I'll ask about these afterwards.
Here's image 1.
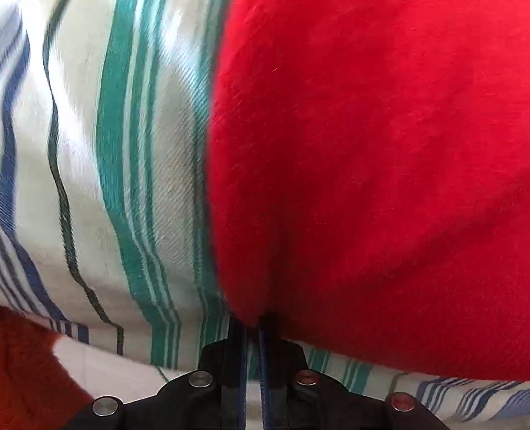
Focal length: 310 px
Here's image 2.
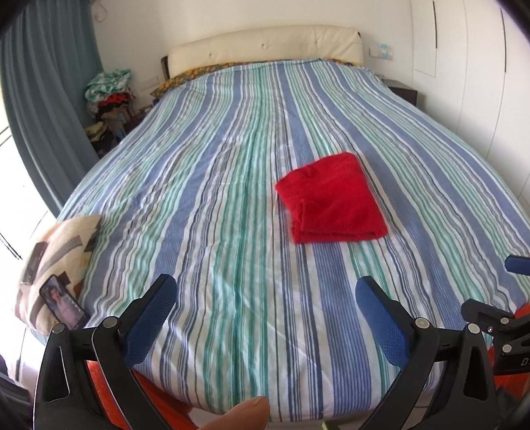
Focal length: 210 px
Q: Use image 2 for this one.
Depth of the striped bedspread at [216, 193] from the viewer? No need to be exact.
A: 562 millimetres.
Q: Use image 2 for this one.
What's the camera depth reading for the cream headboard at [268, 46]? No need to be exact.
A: 1305 millimetres.
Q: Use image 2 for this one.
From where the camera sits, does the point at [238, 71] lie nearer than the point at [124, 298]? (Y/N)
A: N.
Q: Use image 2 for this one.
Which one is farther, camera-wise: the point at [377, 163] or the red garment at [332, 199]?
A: The point at [377, 163].
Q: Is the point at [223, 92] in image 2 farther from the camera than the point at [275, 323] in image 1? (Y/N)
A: Y.
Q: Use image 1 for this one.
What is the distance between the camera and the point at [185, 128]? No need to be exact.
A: 63 millimetres.
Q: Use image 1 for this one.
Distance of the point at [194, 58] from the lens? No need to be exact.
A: 58 millimetres.
